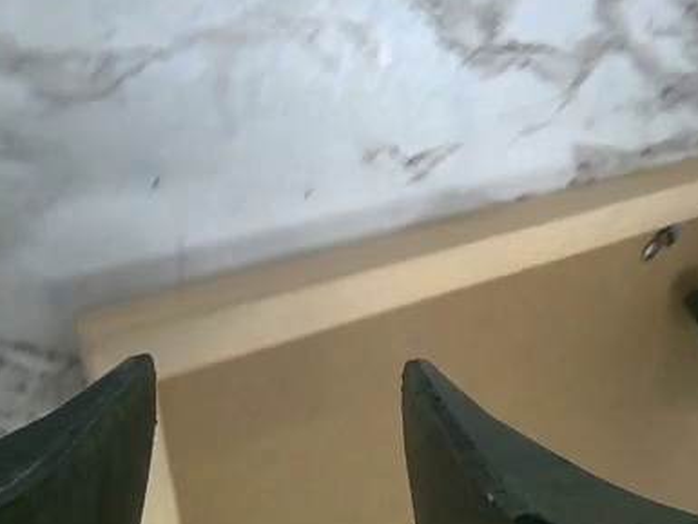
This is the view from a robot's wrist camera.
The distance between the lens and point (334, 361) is 22 cm.
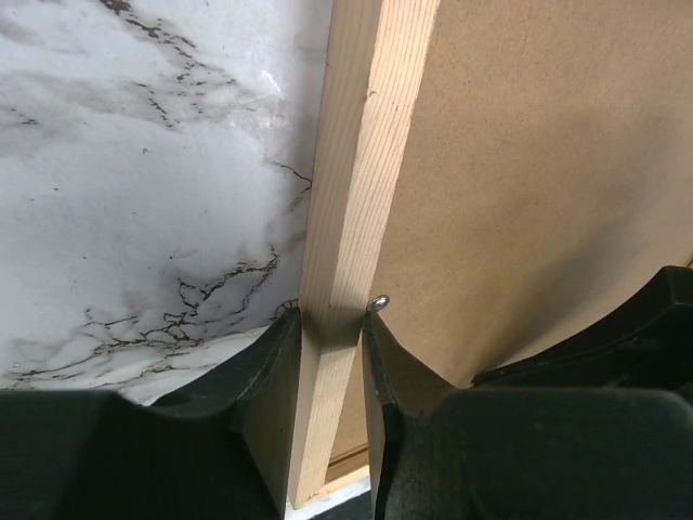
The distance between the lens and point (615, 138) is 19 cm.
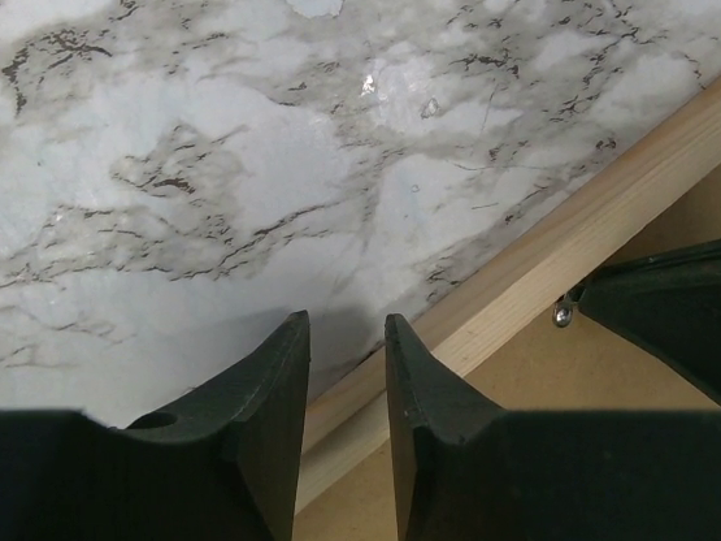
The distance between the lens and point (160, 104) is 13 cm.
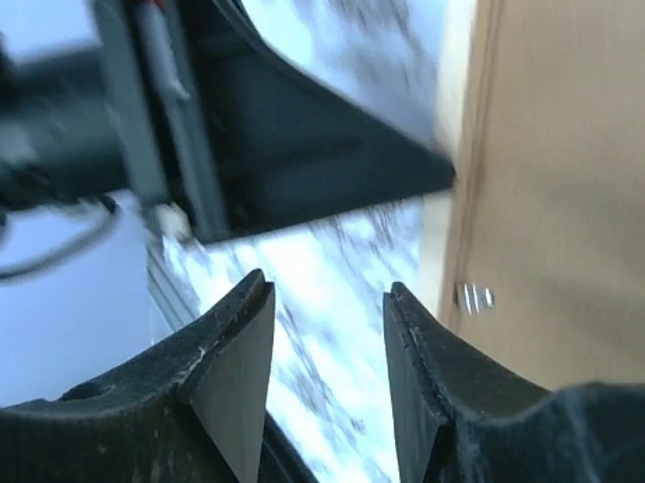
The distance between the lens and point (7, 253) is 59 cm.
